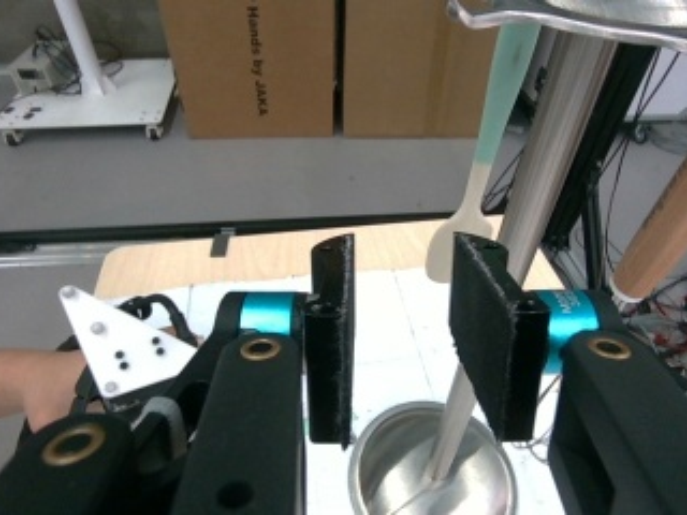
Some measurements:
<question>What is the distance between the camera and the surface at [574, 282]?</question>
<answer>1429 millimetres</answer>
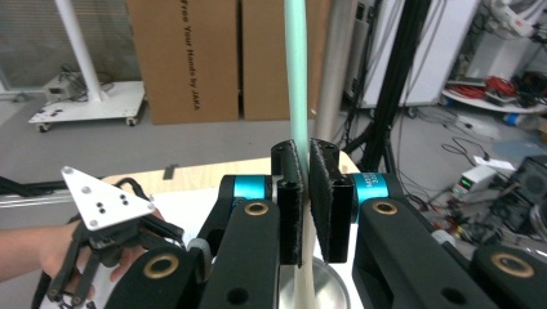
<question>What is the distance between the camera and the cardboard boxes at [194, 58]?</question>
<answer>1779 millimetres</answer>
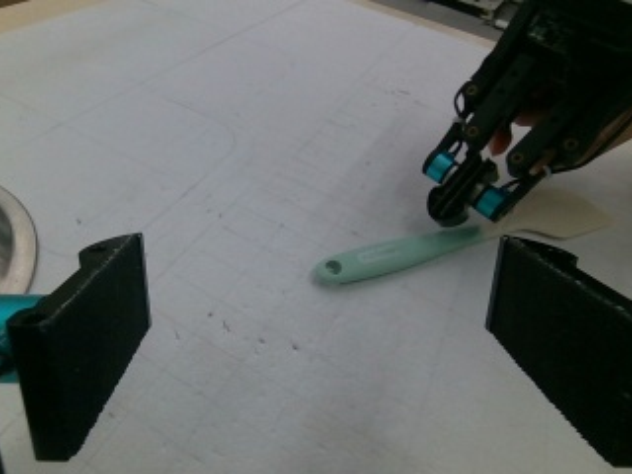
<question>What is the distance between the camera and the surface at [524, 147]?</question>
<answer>219 millimetres</answer>
